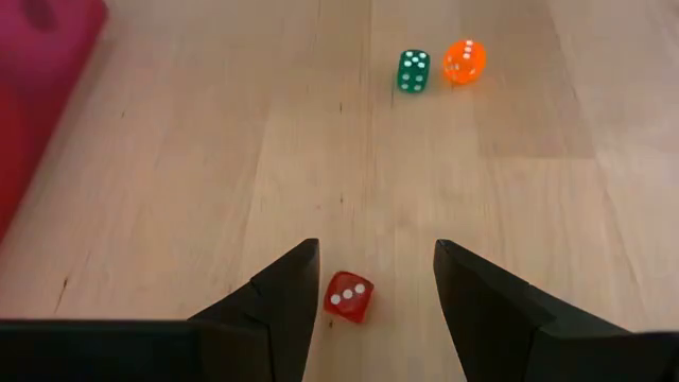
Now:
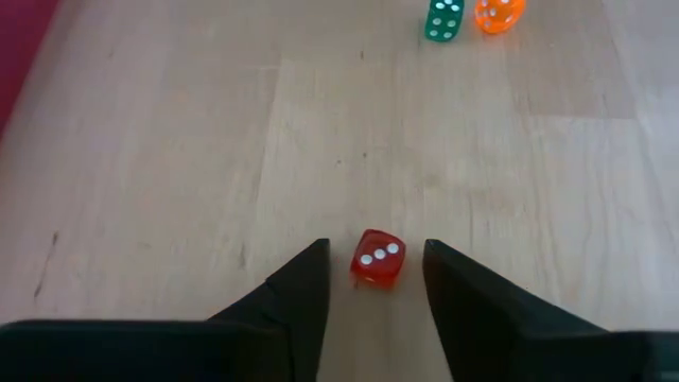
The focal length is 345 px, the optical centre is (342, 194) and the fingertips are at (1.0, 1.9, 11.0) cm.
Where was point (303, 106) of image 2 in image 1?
[287, 157]
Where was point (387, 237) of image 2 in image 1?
[355, 278]
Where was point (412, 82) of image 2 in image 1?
[385, 131]
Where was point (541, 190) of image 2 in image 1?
[505, 227]
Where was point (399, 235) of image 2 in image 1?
[368, 275]
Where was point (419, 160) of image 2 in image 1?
[391, 203]
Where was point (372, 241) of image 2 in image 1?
[342, 282]
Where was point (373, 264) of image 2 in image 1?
[342, 304]
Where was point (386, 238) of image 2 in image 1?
[354, 279]
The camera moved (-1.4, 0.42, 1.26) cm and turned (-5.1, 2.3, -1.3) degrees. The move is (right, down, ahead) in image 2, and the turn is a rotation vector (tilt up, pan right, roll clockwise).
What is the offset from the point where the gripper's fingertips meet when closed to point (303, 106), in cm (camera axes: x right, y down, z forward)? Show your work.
Same point in image 1: (287, 157)
Lens distortion: small
With the camera's turn undone = (287, 157) rotated by (5.1, -2.3, 1.3) degrees = (273, 124)
Parallax in x = 273 − 303 = -30 px
Pixels from centre = 273 − 342 = -69 px
Depth = (focal length × move right − pixels from centre × move ahead) / parallax = (345 × (-1.4) − (-69) × 1.26) / (-30) = (-483 − (-86.94)) / (-30) = -396.06 / (-30) = 13.2 cm
Right of the camera = (x − centre x) × depth / focal length = (303 − 342) × 13.2 / 345 = -1.5 cm
Down from the camera = (y − centre y) × depth / focal length = (106 − 194) × 13.2 / 345 = -3.4 cm
From the fingertips = (right, down, depth) − fingertips = (-1.5, -3.4, 13.2) − (1.0, 1.9, 11.0) = (-2.5, -5.3, 2.2) cm
Between the fingers? no
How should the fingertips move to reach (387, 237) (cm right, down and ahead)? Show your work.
Same point in image 1: (355, 278)
Lens distortion: small
With the camera's turn undone = (355, 278) rotated by (5.1, -2.3, 1.3) degrees = (340, 246)
Parallax in x = 340 − 387 = -47 px
Pixels from centre = 340 − 342 = -2 px
Depth = (focal length × move right − pixels from centre × move ahead) / parallax = (345 × (-1.4) − (-2) × 1.26) / (-47) = (-483 − (-2.52)) / (-47) = -480.48 / (-47) = 10.2 cm
Right of the camera = (x − centre x) × depth / focal length = (387 − 342) × 10.2 / 345 = 1.3 cm
Down from the camera = (y − centre y) × depth / focal length = (237 − 194) × 10.2 / 345 = 1.3 cm
From the fingertips = (right, down, depth) − fingertips = (1.3, 1.3, 10.2) − (1.0, 1.9, 11.0) = (0.3, -0.6, -0.8) cm
Between the fingers? yes
